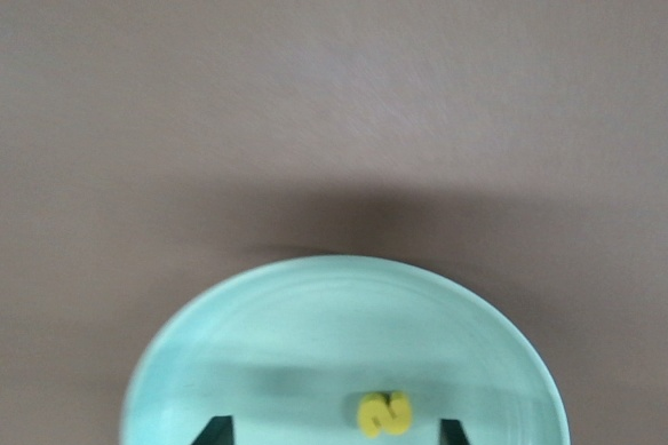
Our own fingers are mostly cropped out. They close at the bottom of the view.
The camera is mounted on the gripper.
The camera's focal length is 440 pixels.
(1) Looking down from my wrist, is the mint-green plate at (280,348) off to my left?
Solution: yes
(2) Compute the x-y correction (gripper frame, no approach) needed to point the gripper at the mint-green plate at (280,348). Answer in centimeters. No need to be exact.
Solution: 3 centimeters left; 2 centimeters up
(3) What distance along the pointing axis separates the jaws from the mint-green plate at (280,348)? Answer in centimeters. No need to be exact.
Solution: 4 centimeters
